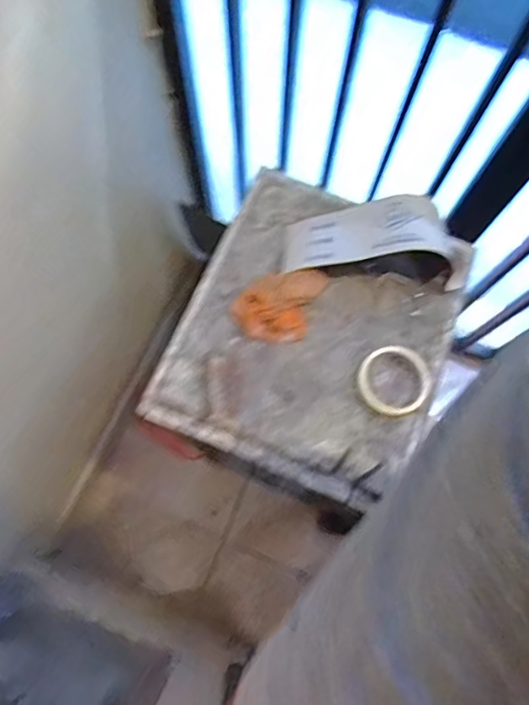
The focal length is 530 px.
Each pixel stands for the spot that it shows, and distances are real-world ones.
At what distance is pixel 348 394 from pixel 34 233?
1.864 ft

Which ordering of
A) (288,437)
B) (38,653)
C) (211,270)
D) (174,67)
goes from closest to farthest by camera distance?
(288,437), (211,270), (174,67), (38,653)

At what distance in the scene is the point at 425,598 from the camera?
0.510 ft

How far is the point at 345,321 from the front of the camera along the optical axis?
2.610ft

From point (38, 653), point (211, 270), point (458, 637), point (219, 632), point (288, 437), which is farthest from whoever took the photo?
point (219, 632)

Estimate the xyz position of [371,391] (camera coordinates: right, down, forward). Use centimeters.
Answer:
(15.3, 5.4, 75.7)

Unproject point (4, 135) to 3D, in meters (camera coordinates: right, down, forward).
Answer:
(-0.363, -0.303, 0.724)

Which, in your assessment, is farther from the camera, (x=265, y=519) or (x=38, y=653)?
(x=265, y=519)

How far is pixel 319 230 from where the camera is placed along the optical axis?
2.644 feet

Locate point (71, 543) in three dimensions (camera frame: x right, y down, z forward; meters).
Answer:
(-0.508, 0.501, 1.464)

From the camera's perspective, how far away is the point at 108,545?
1510 mm

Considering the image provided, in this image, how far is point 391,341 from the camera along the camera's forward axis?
0.80m

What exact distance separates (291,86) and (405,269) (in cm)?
38.0

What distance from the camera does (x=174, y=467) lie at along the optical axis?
5.049 feet

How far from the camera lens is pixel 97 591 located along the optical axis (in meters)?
1.39

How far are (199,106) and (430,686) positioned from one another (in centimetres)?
107.7

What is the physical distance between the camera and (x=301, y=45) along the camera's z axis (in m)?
0.78

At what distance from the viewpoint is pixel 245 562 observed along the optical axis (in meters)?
1.55

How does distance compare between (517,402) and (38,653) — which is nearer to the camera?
(517,402)

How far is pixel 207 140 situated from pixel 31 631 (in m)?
1.06

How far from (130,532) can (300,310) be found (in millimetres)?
1020

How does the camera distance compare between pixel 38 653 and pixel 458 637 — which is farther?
pixel 38 653

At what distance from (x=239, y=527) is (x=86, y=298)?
846 mm
